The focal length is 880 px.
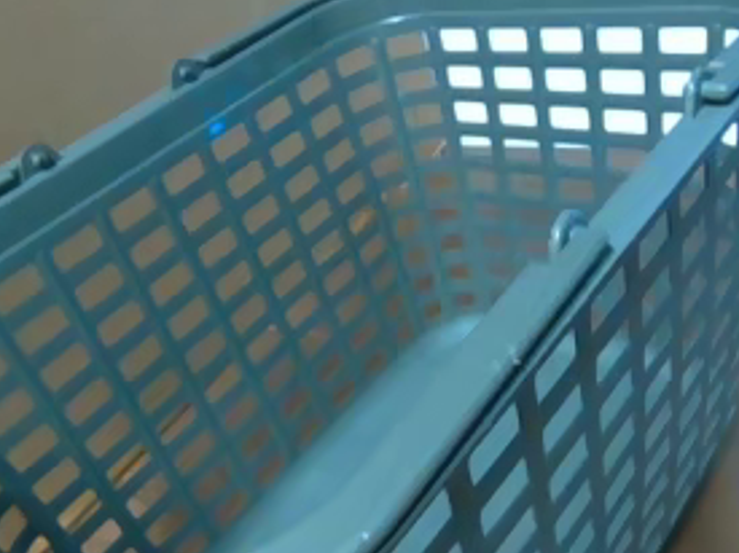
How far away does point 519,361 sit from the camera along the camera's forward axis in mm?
205

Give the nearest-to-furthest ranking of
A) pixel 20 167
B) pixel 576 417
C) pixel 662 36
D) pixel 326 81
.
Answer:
pixel 576 417 → pixel 20 167 → pixel 662 36 → pixel 326 81

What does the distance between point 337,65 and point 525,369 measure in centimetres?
39.9

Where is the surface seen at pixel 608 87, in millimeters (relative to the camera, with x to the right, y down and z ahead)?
(144, -113, 528)

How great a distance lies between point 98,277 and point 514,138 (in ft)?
0.894

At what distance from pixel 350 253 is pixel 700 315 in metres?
0.285

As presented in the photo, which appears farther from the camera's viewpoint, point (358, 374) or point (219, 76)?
point (358, 374)

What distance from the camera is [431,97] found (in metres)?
0.593

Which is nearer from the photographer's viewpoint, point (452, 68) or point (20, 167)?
point (20, 167)

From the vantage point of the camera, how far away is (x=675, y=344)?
339 millimetres

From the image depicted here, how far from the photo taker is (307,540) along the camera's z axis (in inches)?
6.77

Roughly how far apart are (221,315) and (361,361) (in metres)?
0.137

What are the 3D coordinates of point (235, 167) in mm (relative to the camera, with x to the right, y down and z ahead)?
(-77, -62, 514)

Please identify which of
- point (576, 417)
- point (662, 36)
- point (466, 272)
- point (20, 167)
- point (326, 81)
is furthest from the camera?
point (466, 272)

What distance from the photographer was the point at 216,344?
52.9 centimetres

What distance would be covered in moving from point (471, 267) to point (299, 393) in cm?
16.2

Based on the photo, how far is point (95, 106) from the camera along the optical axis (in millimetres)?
610

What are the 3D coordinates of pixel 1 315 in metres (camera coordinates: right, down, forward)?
(-0.173, 0.019, 0.417)

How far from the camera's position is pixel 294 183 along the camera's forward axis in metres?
0.574

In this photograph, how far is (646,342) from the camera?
307mm

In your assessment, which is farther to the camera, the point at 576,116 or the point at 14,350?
the point at 576,116

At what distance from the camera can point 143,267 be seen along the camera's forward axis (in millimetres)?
477

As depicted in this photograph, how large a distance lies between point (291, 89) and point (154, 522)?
0.876ft
